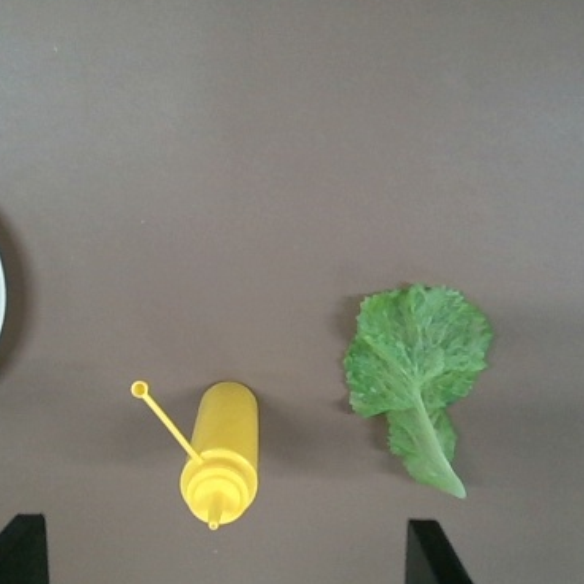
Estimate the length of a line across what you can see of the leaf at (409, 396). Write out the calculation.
Actual size ≈ 14.0 cm
Edge pixels: (399, 458), (428, 288)
Size in the image = √((428 − 399)² + (458 − 288)²) = 172 px
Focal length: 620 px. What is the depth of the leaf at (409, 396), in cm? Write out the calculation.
Distance = focal length × actual size / size in the image = 620 × 14.0 / 172 = 50.5 cm
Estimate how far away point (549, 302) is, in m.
0.491
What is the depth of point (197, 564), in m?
0.546
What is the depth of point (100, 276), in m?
0.495
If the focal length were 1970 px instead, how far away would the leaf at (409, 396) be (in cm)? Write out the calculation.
Distance = focal length × actual size / size in the image = 1970 × 14.0 / 172 = 160.3 cm
